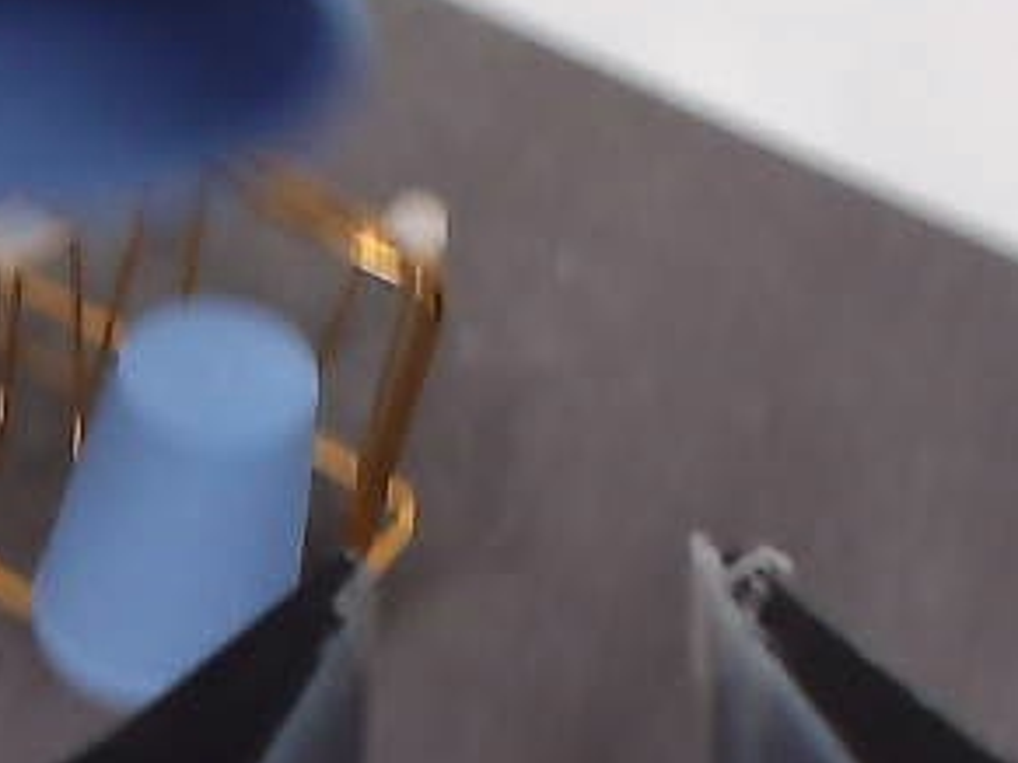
Prompt: check: width of the mounted cup seen at (180, 498) < 3 cm? (yes/no)
Response: no

Prompt: Guess the length of the mounted cup seen at (180, 498).
Response: 12.8 cm

